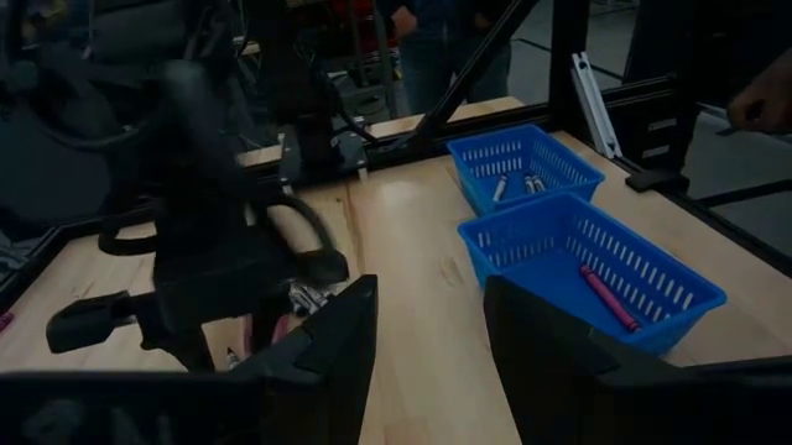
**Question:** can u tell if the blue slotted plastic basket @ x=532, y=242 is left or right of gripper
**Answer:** Right.

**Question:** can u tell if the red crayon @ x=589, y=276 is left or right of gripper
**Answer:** Right.

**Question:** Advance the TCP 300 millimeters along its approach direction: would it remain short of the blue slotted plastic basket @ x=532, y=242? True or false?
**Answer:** False.

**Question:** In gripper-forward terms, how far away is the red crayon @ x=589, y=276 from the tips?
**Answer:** 20.8 centimeters.

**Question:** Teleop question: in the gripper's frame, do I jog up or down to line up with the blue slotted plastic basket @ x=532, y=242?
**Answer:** Down.

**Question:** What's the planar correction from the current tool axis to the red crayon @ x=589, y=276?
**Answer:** Right by 15.1 centimeters, down by 10.0 centimeters.

